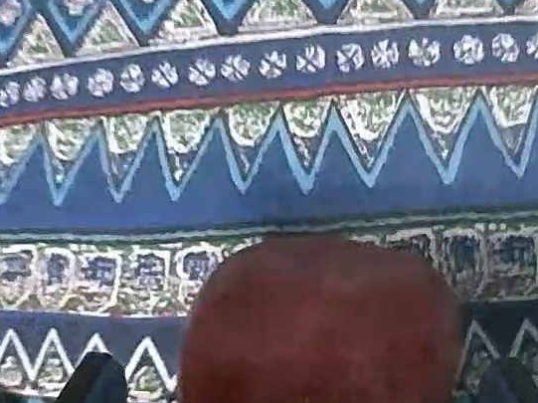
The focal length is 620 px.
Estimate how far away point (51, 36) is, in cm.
24.3
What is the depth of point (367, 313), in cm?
13.1
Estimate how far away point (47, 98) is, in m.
0.236
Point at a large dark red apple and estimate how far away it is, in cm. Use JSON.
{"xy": [321, 365], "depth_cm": 12.5}
